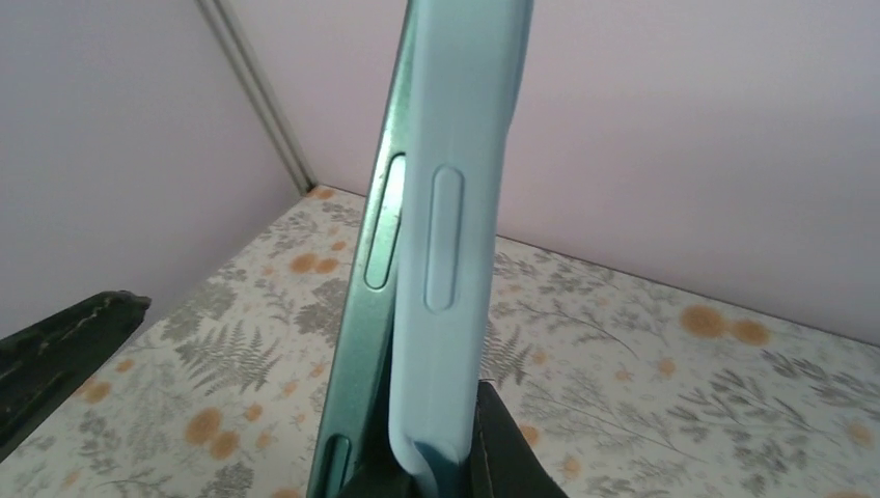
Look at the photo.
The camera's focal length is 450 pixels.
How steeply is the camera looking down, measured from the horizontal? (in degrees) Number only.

43

